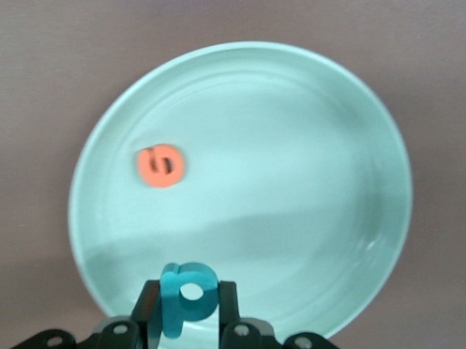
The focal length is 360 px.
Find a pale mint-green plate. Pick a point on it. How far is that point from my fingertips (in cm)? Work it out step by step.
Where the fingertips would meet: at (192, 303), depth ≈ 16.4 cm
Pale mint-green plate: at (292, 197), depth ≈ 23.1 cm
Ahead = object depth - fingertip depth = 23.1 - 16.4 = 6.7 cm
Right of the fingertips ≈ 5.9 cm
Down from the fingertips ≈ -4.3 cm
Distance = √(ahead² + right² + down²) = √(6.7² + 5.9² + (-4.3)²) = 9.9 cm
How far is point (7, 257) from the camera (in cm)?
22.6
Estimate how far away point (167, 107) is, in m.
0.205
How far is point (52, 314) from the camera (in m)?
0.240
